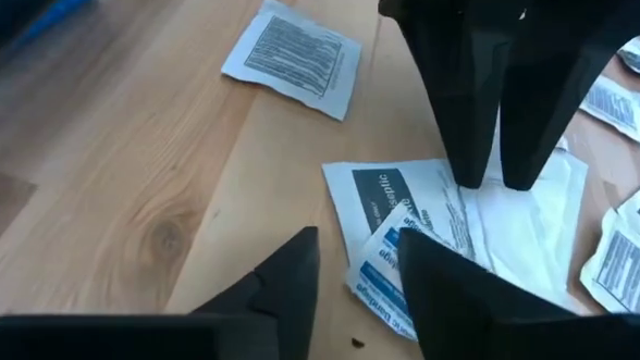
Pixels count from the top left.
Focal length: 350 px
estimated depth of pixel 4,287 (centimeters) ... 7.4
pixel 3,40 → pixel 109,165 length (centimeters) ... 5.0
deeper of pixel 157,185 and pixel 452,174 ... pixel 452,174
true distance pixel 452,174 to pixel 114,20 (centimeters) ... 12.2
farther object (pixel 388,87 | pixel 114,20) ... pixel 388,87
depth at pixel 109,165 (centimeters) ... 9.2
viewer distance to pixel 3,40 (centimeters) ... 10.1
